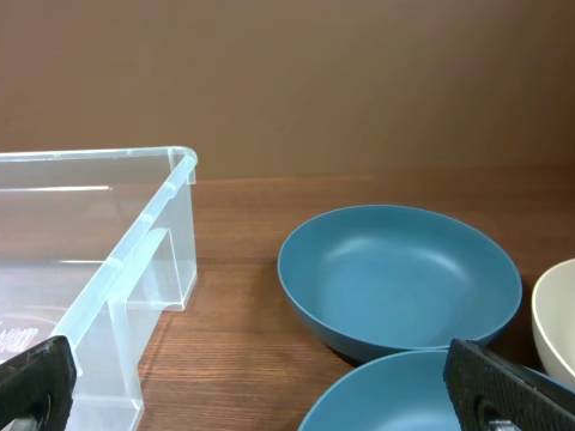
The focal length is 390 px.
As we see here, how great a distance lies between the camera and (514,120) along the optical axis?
58.1 centimetres

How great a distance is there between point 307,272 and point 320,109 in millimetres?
283

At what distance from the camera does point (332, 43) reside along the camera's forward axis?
20.78 inches

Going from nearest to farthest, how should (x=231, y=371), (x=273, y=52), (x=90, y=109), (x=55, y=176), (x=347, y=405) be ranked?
(x=347, y=405) < (x=231, y=371) < (x=55, y=176) < (x=273, y=52) < (x=90, y=109)

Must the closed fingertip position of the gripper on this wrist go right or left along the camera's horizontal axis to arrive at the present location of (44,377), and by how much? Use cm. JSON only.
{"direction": "left", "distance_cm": 4.6}

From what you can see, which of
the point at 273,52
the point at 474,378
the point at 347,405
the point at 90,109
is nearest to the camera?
the point at 474,378

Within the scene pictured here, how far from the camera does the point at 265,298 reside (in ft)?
1.25

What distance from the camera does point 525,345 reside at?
0.32 m

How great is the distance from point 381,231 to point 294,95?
0.818 feet

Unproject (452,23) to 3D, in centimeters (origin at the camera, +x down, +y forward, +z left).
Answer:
(-25.2, 51.6, -21.6)

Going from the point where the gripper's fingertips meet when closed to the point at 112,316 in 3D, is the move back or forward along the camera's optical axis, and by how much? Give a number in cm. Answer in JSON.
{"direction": "forward", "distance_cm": 12.4}

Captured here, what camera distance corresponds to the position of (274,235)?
47.7 cm

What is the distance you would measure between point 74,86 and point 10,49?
0.317 feet

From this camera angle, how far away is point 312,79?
552 mm

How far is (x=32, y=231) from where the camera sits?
420mm

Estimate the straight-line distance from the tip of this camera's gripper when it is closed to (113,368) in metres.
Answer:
0.19

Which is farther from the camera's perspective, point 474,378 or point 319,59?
point 319,59

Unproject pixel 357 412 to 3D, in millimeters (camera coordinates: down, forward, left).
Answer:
(123, 244, -44)

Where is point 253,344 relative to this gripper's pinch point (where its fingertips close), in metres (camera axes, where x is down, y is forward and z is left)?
(0.075, 0.235, 0.025)

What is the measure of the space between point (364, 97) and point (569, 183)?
311 millimetres

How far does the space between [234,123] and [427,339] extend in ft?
1.32

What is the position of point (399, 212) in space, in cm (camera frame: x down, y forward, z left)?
(-0.3, 42.8, -12.1)

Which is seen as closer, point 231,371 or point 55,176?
point 231,371

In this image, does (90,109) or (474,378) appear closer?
(474,378)

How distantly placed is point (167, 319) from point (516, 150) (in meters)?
0.56

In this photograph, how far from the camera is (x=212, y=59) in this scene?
0.54 metres

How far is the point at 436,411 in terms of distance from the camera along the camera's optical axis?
10.19 inches
